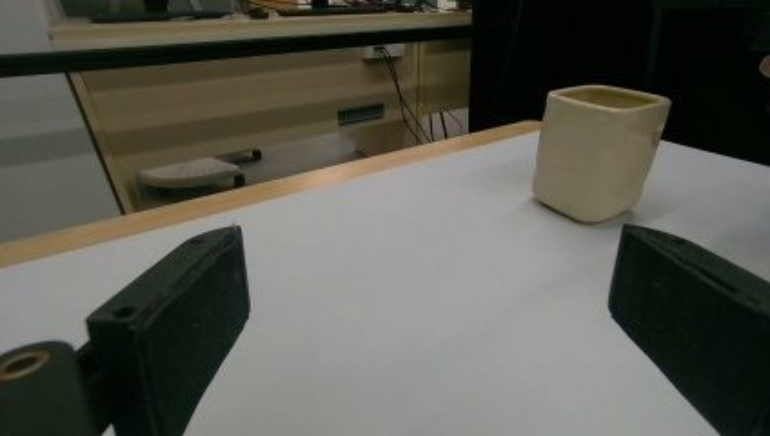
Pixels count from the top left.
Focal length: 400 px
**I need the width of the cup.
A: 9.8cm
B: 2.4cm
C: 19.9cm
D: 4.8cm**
A

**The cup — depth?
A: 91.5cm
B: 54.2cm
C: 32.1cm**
C

